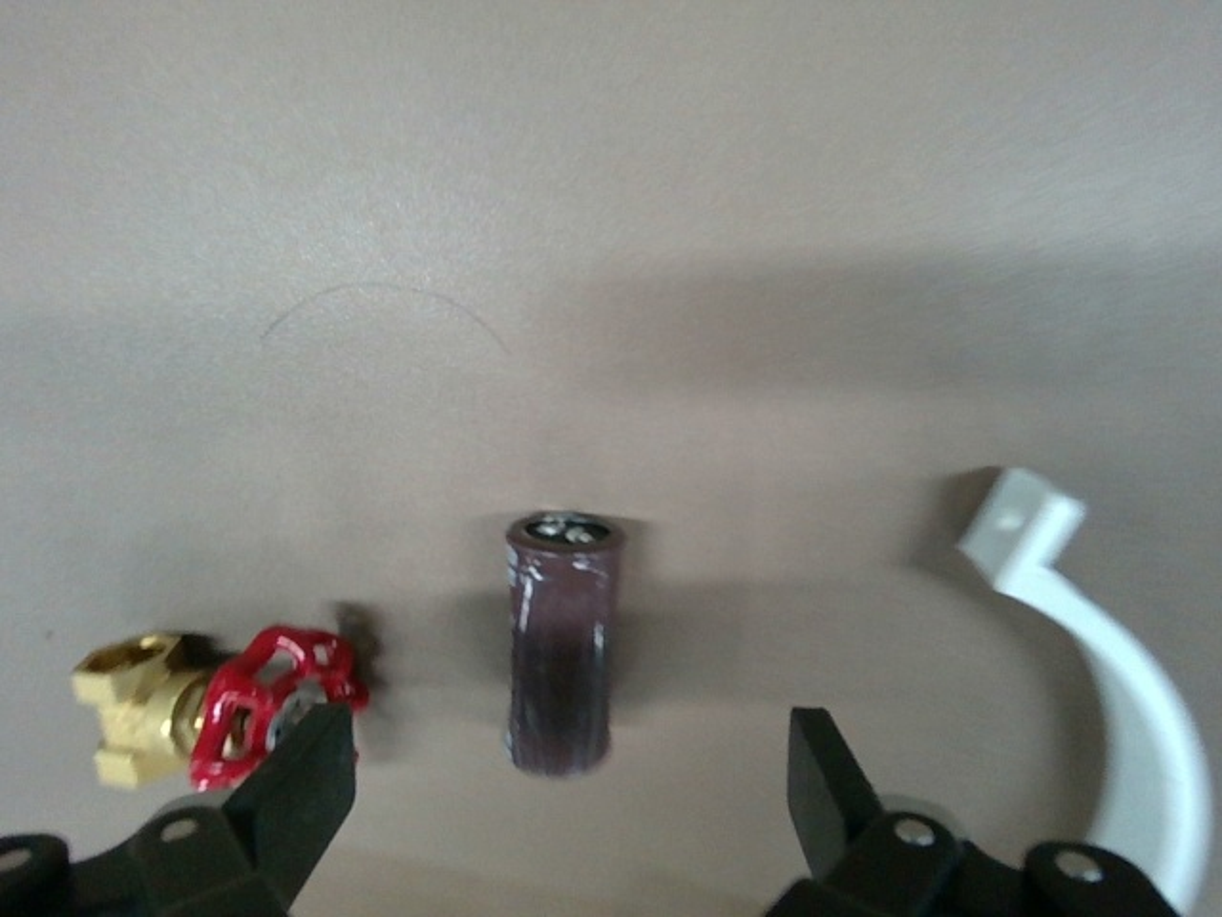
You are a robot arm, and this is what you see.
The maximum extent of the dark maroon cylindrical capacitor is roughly 7 cm.
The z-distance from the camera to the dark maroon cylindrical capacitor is 18 cm.
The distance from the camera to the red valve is 17 cm.
